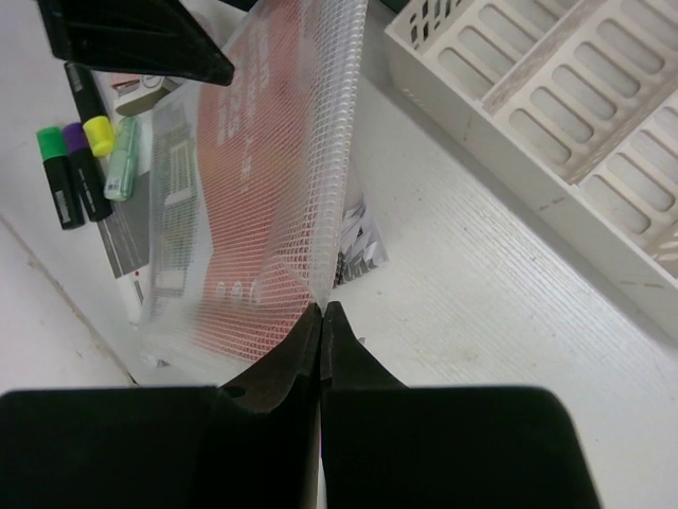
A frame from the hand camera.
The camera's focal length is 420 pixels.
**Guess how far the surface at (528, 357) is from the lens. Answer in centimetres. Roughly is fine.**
It's about 34 cm away.

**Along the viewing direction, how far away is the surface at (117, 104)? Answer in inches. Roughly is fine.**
It's about 16 in away.

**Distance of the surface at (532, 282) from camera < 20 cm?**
No

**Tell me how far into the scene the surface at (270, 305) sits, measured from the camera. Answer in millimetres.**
190 mm, roughly.

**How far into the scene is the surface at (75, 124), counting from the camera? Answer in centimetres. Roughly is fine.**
Close to 42 cm.

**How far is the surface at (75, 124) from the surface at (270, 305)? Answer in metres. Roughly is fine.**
Roughly 0.37 m in a straight line.

